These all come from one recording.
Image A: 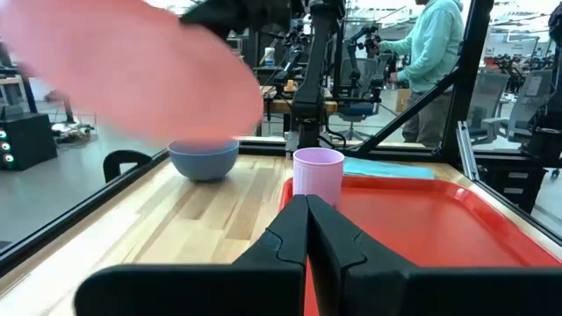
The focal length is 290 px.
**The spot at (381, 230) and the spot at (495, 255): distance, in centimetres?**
15.3 cm

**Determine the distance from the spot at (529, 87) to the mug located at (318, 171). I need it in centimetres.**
384.6 cm

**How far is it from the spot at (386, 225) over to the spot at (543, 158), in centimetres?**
57.8 cm

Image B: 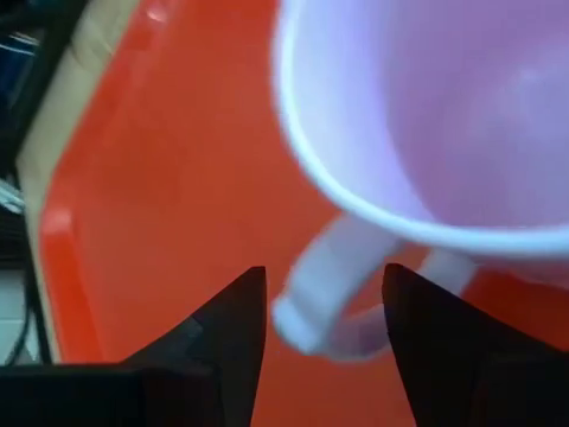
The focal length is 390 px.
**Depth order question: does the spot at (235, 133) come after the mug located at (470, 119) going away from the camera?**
yes

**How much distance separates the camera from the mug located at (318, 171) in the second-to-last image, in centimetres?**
47.1 cm

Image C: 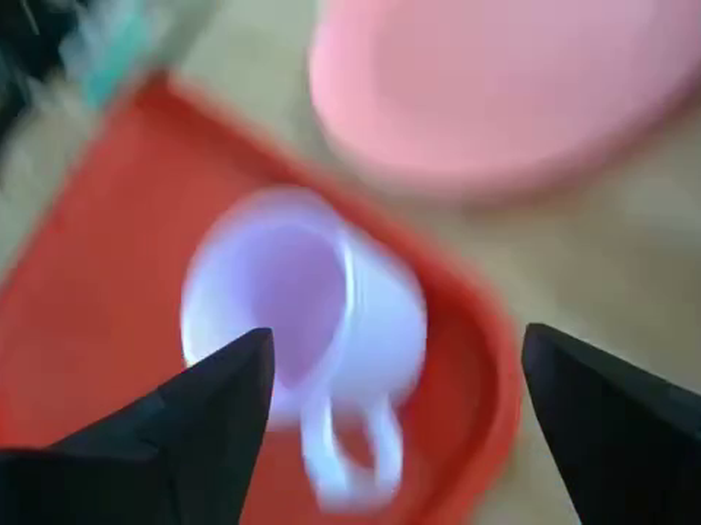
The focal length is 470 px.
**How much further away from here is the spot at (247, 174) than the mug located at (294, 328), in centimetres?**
11.3 cm

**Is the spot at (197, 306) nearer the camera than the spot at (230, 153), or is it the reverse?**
the spot at (197, 306)

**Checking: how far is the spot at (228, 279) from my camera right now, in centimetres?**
21.1 cm

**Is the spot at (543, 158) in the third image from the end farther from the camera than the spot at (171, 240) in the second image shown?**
yes

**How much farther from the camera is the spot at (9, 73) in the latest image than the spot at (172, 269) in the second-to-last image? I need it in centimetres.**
34.1 cm

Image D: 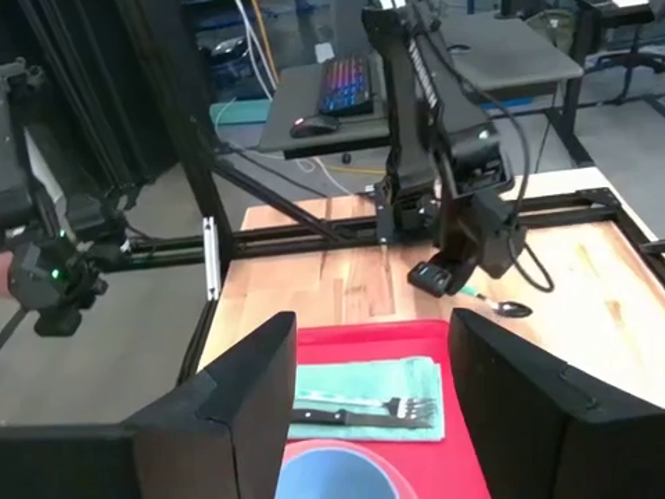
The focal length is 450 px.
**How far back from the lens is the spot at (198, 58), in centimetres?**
358.1 cm

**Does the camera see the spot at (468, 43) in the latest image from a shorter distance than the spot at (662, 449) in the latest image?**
no

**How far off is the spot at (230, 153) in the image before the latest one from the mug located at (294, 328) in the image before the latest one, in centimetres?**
18.5 cm

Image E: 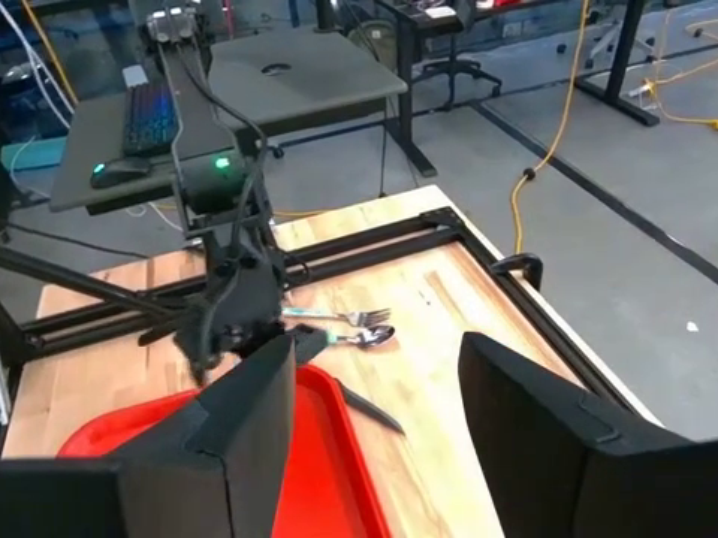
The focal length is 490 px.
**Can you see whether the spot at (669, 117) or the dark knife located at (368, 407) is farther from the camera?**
the spot at (669, 117)

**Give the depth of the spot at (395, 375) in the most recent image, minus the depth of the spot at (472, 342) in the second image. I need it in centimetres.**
57.6 cm

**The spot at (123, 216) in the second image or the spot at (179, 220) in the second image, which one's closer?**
the spot at (179, 220) in the second image

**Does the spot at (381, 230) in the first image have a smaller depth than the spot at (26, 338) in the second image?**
no

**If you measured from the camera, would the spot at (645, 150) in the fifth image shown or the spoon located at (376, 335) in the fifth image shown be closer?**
the spoon located at (376, 335) in the fifth image shown

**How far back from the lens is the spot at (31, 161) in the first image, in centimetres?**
267.9 cm

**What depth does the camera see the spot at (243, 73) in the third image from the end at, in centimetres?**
39.4 cm

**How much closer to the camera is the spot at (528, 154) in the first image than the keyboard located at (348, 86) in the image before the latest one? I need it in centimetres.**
52.8 cm

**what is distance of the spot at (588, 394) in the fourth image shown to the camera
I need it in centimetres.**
6.4 cm

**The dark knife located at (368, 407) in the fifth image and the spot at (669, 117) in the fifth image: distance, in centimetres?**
310.3 cm

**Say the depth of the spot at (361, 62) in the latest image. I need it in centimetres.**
117.4 cm

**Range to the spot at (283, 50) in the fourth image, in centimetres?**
358.6 cm

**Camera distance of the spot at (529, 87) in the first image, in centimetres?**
311.4 cm

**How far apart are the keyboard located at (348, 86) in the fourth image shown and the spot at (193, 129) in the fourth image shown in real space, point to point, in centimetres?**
68.1 cm

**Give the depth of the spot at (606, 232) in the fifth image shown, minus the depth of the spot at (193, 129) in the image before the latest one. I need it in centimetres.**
144.3 cm

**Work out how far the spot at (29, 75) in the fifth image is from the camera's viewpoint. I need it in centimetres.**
301.7 cm

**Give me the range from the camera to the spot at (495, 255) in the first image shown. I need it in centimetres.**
39.1 cm

